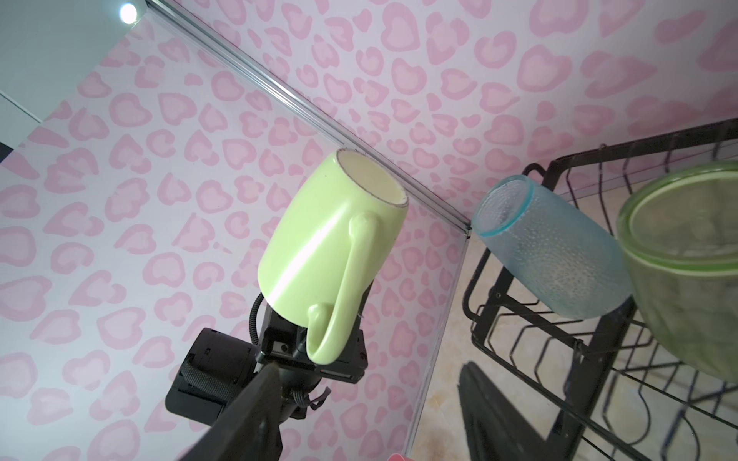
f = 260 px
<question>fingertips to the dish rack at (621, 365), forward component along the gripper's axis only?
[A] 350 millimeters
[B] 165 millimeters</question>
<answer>[B] 165 millimeters</answer>
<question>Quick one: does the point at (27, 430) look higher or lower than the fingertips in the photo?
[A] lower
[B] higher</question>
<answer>[A] lower</answer>
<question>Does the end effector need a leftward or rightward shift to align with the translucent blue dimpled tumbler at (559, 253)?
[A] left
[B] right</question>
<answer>[B] right</answer>
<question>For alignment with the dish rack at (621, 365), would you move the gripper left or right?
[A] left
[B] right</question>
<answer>[B] right</answer>
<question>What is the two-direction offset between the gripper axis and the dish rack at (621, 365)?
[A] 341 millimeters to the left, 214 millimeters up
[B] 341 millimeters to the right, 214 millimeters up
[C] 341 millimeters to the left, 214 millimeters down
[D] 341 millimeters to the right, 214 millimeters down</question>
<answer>[D] 341 millimeters to the right, 214 millimeters down</answer>
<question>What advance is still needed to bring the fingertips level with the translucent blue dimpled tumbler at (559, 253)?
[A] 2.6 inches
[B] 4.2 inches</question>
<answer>[B] 4.2 inches</answer>
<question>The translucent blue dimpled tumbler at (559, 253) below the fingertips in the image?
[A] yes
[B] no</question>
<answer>[B] no</answer>
